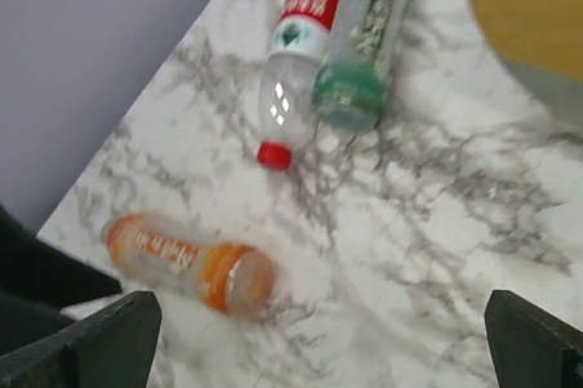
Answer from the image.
Measured along the camera's axes, the move that sends the orange bottle at pixel (186, 263) to where the red-labelled bottle at pixel (294, 58) is comes to 9.3 cm right, 19.0 cm up and 2.8 cm forward.
In image terms, the vertical direction the orange bottle at pixel (186, 263) must move to reach the green bottle at pixel (368, 32) is up.
With the orange bottle at pixel (186, 263) as the reference, the green bottle at pixel (368, 32) lies to the right in the picture.
